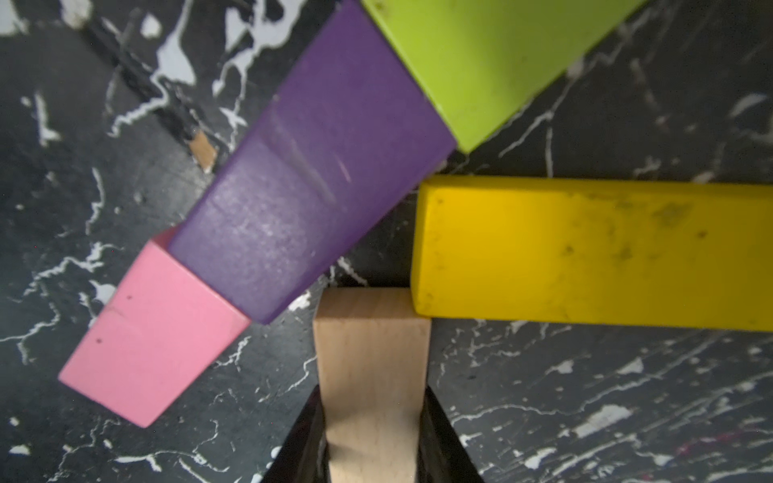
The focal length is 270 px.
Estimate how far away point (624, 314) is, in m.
0.064
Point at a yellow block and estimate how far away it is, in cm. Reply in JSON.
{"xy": [586, 250], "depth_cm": 5.8}
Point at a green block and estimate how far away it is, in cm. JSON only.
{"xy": [482, 55], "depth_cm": 4.5}
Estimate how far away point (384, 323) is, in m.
0.067
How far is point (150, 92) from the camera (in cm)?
6.2
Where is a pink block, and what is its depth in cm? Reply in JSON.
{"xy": [153, 331], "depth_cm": 7.0}
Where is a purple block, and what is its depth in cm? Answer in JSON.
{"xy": [319, 188], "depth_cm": 5.5}
